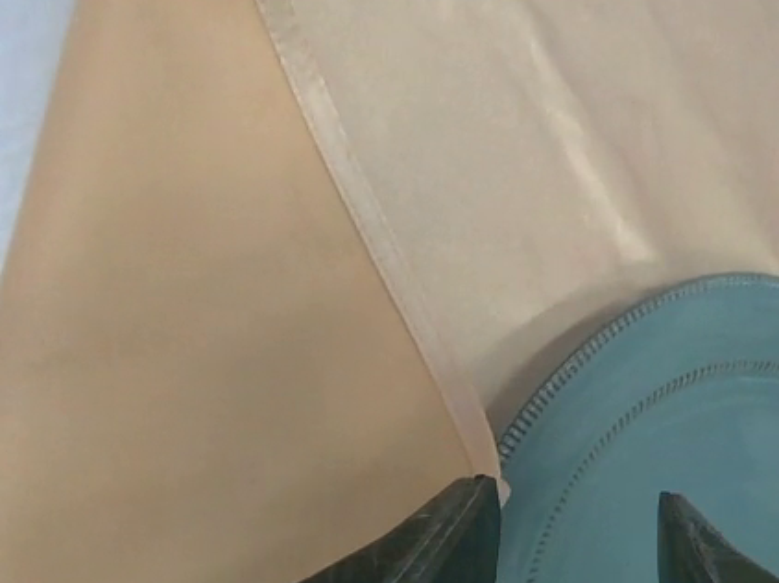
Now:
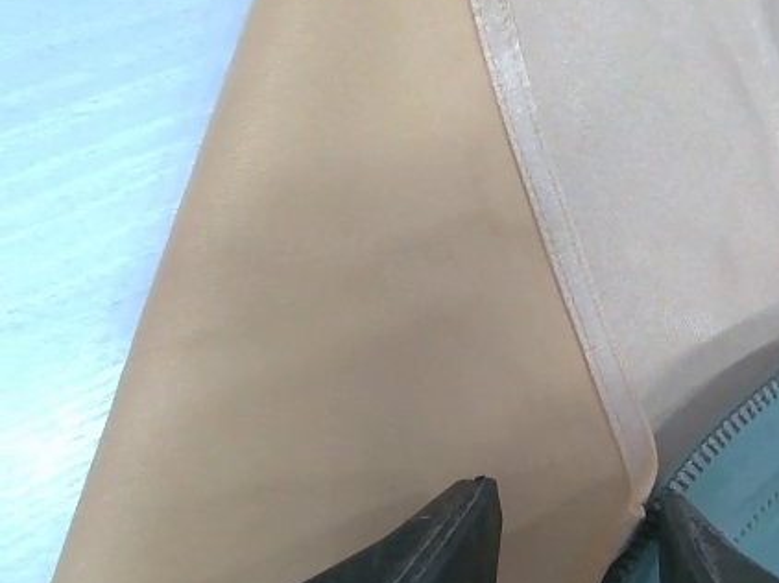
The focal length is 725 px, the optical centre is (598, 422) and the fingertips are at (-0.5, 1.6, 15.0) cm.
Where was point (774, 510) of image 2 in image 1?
[595, 462]
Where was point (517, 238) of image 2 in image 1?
[343, 249]
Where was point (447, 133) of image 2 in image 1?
[265, 161]
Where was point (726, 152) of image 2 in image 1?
[520, 159]
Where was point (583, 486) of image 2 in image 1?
[425, 462]
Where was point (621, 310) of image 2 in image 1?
[443, 304]
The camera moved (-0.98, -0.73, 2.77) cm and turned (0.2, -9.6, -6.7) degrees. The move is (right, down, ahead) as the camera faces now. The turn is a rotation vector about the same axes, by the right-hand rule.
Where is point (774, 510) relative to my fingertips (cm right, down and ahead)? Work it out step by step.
In image 1: (595, 462)
Lens distortion: small
With the camera's turn undone = (595, 462) rotated by (-0.2, 9.6, 6.7) degrees = (712, 472)
Disparity in x = 712 - 774 = -62 px
Pixels from centre = 712 - 598 = 114 px
Depth = (focal length · move right - pixels from centre · move ahead) / disparity = (725 · (-0.98) - 114 · 2.77) / (-62) = (-710.5 - 315.78) / (-62) = -1026.28 / (-62) = 16.6 cm
Right of the camera = (x - centre x) · depth / focal length = (774 - 598) · 16.6 / 725 = 4.0 cm
Down from the camera = (y - centre y) · depth / focal length = (510 - 422) · 16.6 / 725 = 2.0 cm
Offset = (right, down, depth) - fingertips = (4.0, 2.0, 16.6) - (-0.5, 1.6, 15.0) = (4.5, 0.4, 1.6) cm
Is that point where the fingertips would close? maybe
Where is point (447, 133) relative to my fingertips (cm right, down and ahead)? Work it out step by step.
In image 1: (265, 161)
Lens distortion: small, but the point shifts too little to triangulate reliably
Depth ≈ 14.7 cm
Right of the camera = (x - centre x) · depth / focal length = (447 - 598) · 14.7 / 725 = -3.1 cm
Down from the camera = (y - centre y) · depth / focal length = (133 - 422) · 14.7 / 725 = -5.9 cm
Offset = (right, down, depth) - fingertips = (-3.1, -5.9, 14.7) - (-0.5, 1.6, 15.0) = (-2.6, -7.5, -0.3) cm
Is that point where the fingertips would close? no
